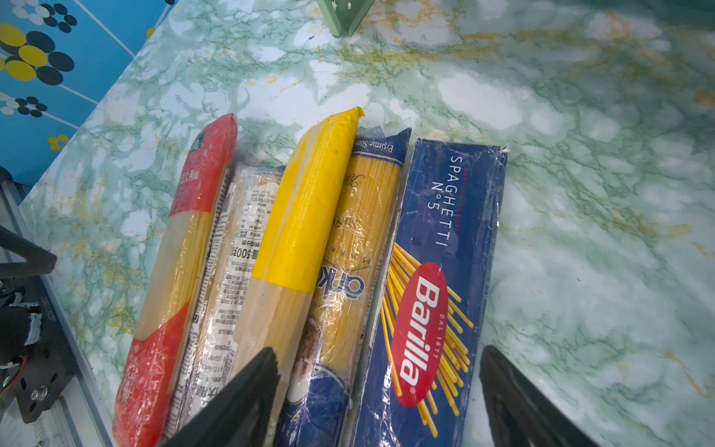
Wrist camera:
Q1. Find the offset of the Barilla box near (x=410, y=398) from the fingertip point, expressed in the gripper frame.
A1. right: 2.1 centimeters; down: 7.6 centimeters; forward: 2.9 centimeters

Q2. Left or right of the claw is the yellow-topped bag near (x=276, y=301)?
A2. left

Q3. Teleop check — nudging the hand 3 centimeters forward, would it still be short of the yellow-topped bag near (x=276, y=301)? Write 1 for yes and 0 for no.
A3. 1

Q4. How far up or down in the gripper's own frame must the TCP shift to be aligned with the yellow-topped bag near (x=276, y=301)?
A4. down: 4.0 centimeters

